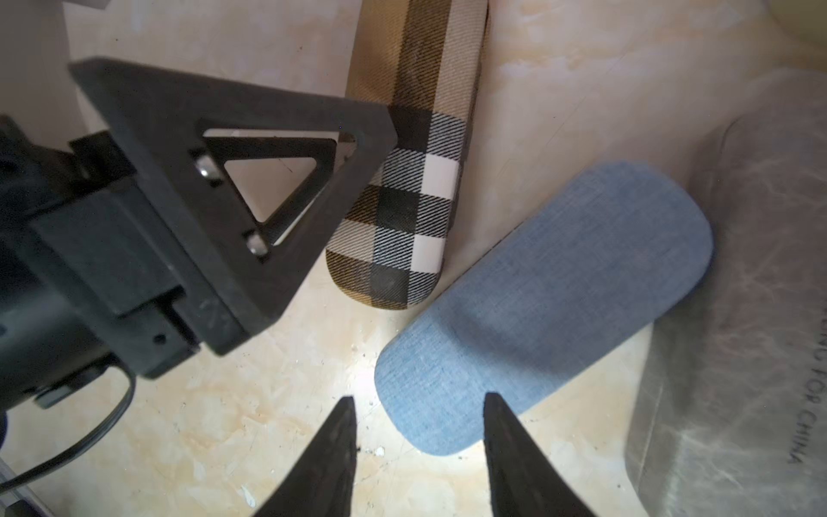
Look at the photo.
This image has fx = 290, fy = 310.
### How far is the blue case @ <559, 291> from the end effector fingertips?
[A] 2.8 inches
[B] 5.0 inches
[A]

